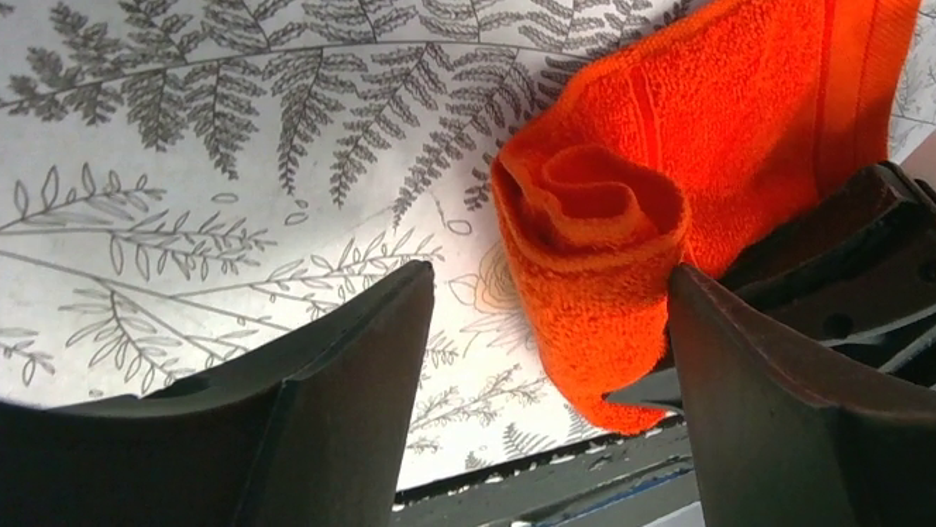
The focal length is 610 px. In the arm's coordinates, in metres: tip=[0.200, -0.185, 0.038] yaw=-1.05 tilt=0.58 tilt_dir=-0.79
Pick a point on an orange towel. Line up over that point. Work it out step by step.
Orange towel: pixel (695, 140)
Going straight down, the gripper lands at: (548, 274)
Offset right in the picture: about 0.068 m
Offset up in the picture: about 0.000 m
Picture right, in the arm's axes = (cos(yaw), sin(yaw)) = (cos(-1.05), sin(-1.05)) = (0.498, -0.867)
Picture up, in the arm's axes = (-sin(yaw), cos(yaw)) = (0.867, 0.498)
Move = offset right * picture right + offset up * picture up = 0.068 * (0.498, -0.867) + 0.000 * (0.867, 0.498) = (0.034, -0.059) m
Target = tip + move = (0.200, -0.185) + (0.034, -0.059) = (0.234, -0.244) m
Distance to move = sqrt(0.034^2 + (-0.059)^2) = 0.068 m
Already lined up (within 0.02 m)? 0.068 >= 0.02, so no
